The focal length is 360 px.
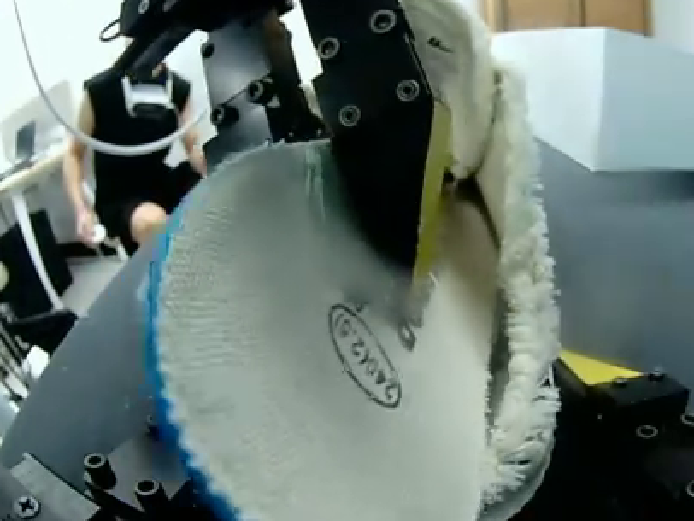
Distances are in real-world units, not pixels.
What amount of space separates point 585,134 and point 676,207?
0.124 m

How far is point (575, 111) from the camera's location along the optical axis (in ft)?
0.971

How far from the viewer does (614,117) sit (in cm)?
25.2

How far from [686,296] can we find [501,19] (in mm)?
1355

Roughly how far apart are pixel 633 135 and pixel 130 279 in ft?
1.475

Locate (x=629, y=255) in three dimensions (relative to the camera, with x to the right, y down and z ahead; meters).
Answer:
(0.162, 0.000, 0.165)

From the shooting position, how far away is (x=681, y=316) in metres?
0.115

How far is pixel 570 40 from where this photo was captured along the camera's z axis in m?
0.269

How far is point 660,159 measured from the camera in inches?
10.47

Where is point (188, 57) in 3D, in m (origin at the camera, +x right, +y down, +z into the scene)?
(-0.799, -0.906, 1.401)

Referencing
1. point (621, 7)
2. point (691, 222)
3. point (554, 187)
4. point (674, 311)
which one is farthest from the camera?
point (621, 7)

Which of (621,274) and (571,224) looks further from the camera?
(571,224)

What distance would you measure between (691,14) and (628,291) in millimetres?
1934

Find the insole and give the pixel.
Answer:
(325,371)

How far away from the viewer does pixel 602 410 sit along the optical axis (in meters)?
0.059

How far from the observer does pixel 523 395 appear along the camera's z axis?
0.204 feet

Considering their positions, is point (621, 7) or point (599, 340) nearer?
point (599, 340)

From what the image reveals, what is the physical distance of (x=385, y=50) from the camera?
0.218 feet
